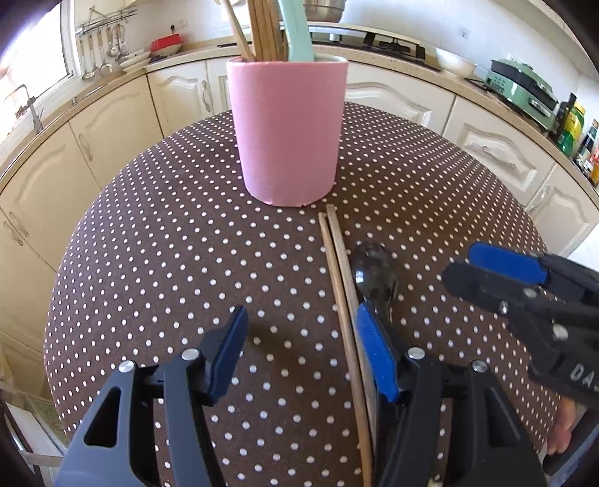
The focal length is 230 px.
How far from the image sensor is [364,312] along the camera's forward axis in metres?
0.110

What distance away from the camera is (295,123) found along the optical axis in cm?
12.5

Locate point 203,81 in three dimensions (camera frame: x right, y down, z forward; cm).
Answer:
(-37.1, -64.1, 64.2)

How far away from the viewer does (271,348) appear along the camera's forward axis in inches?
4.60

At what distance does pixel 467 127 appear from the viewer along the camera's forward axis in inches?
17.64

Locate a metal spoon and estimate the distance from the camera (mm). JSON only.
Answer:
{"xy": [374, 277], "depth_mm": 139}

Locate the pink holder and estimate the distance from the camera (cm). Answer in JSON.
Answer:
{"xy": [288, 131], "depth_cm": 12.9}

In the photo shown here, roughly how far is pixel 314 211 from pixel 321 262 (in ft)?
0.148

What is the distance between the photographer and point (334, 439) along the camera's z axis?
0.089 m

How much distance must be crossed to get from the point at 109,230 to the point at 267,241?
0.156 m

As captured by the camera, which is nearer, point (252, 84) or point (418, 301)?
point (252, 84)

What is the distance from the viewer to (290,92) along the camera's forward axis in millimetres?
107

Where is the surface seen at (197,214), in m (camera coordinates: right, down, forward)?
(-0.082, -0.029, 0.170)

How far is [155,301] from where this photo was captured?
12.7cm

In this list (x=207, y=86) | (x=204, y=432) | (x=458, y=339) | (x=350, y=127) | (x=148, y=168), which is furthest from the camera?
(x=207, y=86)

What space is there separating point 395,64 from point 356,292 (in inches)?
23.79

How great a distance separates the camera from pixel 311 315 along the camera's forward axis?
0.128 m

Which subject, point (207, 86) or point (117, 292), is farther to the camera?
point (207, 86)

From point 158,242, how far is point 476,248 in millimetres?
224
